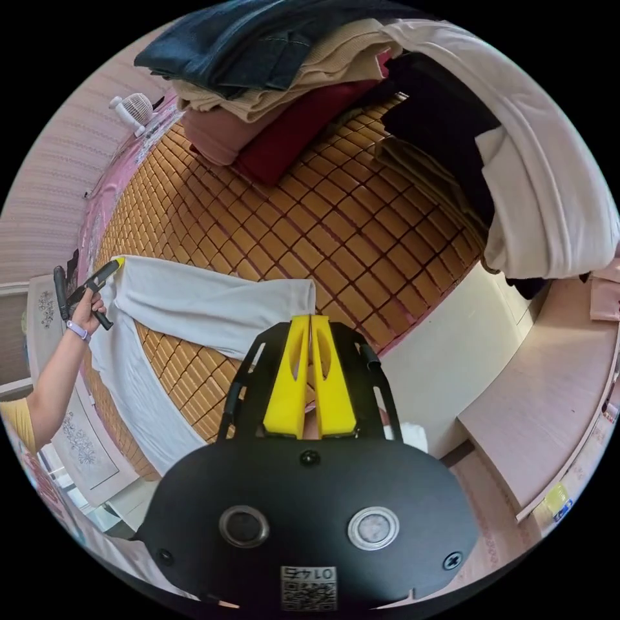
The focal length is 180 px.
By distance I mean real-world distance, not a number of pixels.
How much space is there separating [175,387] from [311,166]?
488mm

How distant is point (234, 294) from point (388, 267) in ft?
0.706

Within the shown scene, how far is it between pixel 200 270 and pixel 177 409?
1.056ft

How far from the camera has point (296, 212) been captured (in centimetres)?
22.6

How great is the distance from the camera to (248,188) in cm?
23.9

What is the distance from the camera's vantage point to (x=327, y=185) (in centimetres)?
21.2

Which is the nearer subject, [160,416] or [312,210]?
[312,210]

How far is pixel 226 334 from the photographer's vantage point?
0.264 m

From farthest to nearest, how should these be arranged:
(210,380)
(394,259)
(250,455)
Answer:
1. (210,380)
2. (394,259)
3. (250,455)

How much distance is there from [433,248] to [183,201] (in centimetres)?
45.3

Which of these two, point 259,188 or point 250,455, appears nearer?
point 250,455

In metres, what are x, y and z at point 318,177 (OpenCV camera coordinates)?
(0.010, -0.197, 0.213)

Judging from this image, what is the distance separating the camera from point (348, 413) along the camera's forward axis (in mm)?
61

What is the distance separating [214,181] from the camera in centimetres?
25.3

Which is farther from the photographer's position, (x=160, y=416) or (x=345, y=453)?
(x=160, y=416)

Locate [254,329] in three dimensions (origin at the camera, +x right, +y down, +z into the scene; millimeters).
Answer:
(-82, 17, 254)

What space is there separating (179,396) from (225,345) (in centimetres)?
20.5

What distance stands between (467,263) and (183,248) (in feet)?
1.519

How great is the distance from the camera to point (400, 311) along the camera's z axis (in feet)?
0.690

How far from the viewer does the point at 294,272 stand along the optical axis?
235 mm

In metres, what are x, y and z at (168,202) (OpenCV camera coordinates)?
(-0.328, -0.261, 0.288)

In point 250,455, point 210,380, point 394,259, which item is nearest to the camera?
point 250,455

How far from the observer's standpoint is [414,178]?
177mm
